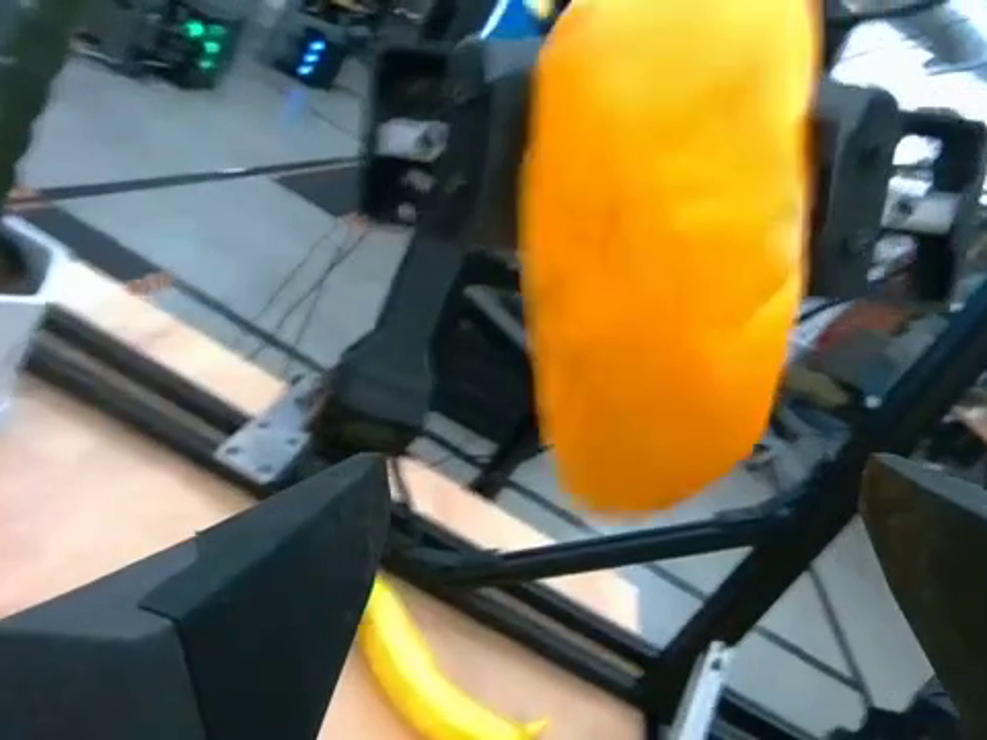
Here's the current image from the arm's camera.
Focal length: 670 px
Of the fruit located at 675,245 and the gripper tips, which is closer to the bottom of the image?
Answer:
The gripper tips.
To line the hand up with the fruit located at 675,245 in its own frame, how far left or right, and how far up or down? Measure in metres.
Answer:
0.009 m to the right / 0.038 m up.
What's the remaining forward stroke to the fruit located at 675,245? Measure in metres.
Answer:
Roughly 0.017 m.
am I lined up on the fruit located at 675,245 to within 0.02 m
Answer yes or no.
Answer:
No.
